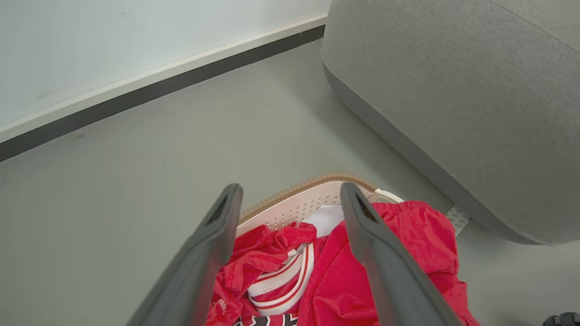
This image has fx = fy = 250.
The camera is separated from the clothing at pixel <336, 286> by 28.1cm.
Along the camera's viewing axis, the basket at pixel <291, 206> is 33.9cm out.
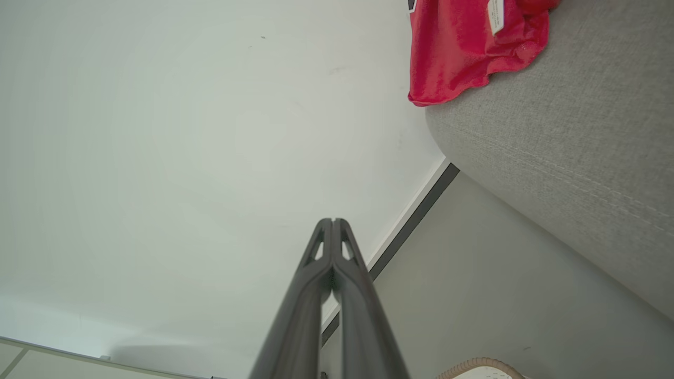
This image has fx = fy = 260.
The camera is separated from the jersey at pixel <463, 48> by 23.8cm.
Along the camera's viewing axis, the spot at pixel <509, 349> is 44.6cm out.
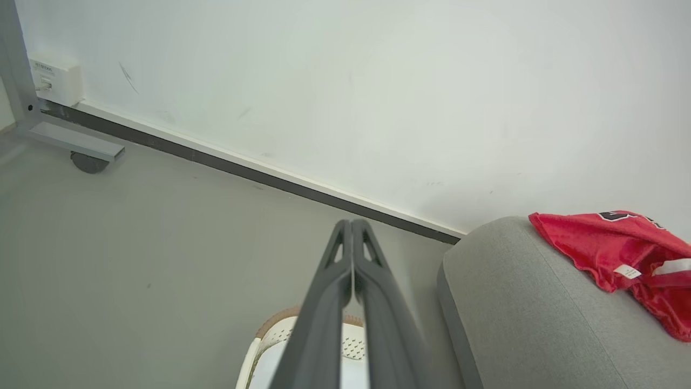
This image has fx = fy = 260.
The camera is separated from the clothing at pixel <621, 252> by 46.4cm.
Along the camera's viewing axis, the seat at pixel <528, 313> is 46.7cm out.
